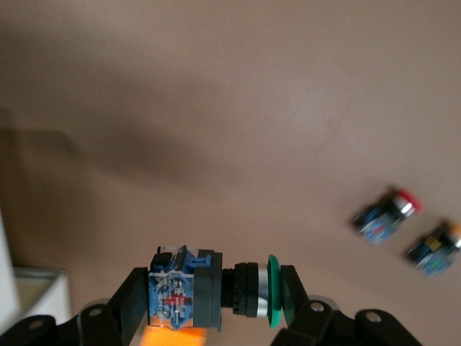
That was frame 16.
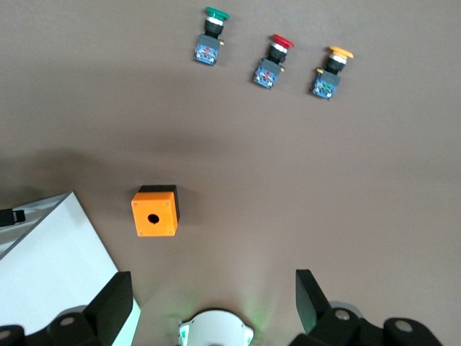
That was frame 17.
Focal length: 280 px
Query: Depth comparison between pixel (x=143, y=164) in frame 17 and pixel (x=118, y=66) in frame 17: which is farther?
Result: pixel (x=143, y=164) in frame 17
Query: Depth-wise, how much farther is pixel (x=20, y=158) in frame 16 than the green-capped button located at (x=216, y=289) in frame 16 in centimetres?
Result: roughly 20.9 centimeters
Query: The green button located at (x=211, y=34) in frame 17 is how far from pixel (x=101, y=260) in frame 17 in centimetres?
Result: roughly 49.4 centimeters
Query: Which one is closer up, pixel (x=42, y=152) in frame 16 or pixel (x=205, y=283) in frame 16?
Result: pixel (x=205, y=283) in frame 16
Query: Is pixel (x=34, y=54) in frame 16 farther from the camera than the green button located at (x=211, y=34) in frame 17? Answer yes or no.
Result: no
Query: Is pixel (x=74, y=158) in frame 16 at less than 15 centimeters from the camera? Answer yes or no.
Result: no
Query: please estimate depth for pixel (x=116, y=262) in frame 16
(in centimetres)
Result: roughly 39.6 centimeters
